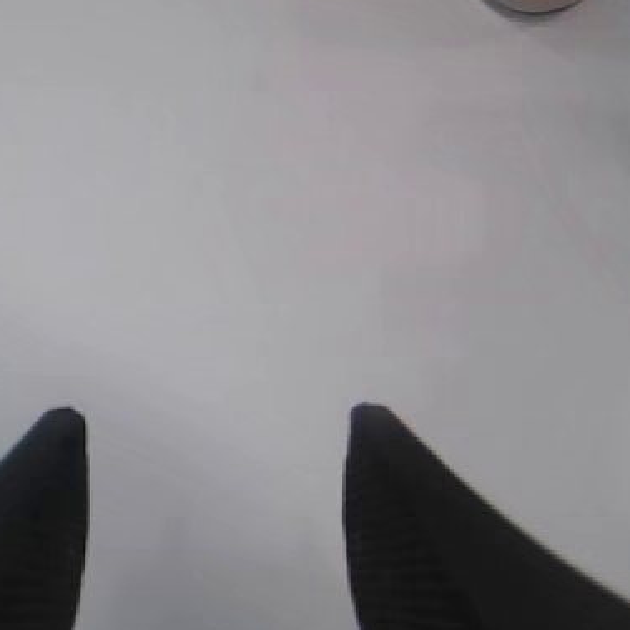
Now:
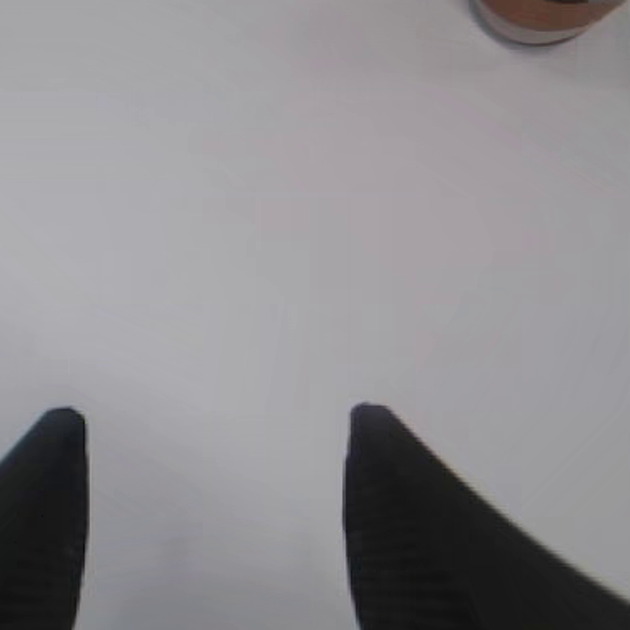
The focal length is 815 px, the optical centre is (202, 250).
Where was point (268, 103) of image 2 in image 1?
[263, 73]
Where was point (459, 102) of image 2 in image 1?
[457, 72]
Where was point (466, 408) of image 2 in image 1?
[461, 379]
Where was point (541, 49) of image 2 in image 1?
[542, 17]
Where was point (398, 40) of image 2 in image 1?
[395, 9]
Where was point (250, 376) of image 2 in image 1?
[244, 348]
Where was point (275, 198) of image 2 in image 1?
[270, 169]
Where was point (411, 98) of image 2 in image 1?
[408, 68]
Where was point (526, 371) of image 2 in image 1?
[521, 343]
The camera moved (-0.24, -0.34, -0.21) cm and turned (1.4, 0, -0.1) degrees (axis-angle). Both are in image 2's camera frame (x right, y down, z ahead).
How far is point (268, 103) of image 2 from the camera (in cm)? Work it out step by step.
Match in image 1: (263, 73)
Lens distortion: small
With the camera's turn undone = (263, 73) rotated by (-1.4, 0, 0.1) degrees = (263, 94)
Disparity in y = 94 - 103 = -9 px, too small to triangulate
Depth ≈ 33.0 cm
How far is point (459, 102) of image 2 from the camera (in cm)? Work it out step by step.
Match in image 1: (457, 72)
Lens distortion: small
With the camera's turn undone = (457, 72) rotated by (-1.4, 0, 0.1) degrees = (456, 93)
Disparity in y = 93 - 102 = -9 px, too small to triangulate
Depth ≈ 34.0 cm
